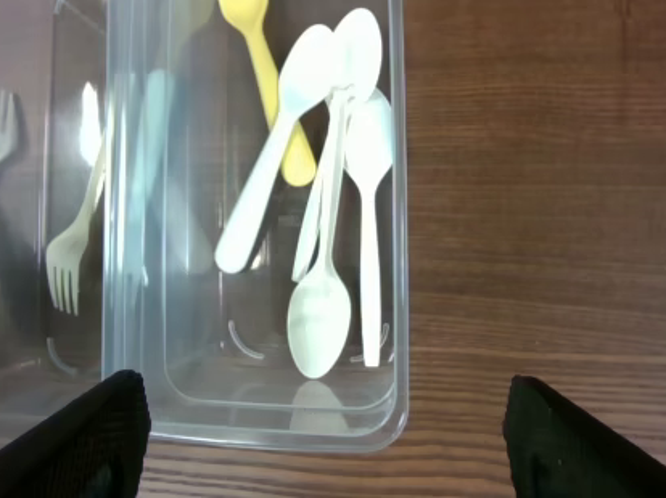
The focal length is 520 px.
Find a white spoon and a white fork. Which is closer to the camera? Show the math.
White spoon: pixel (309, 73), depth ≈ 31.0 cm
White fork: pixel (66, 248), depth ≈ 34.2 cm
Depths: 31.0 < 34.2
Answer: white spoon
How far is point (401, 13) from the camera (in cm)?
32.6
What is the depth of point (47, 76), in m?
0.38
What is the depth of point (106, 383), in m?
0.09
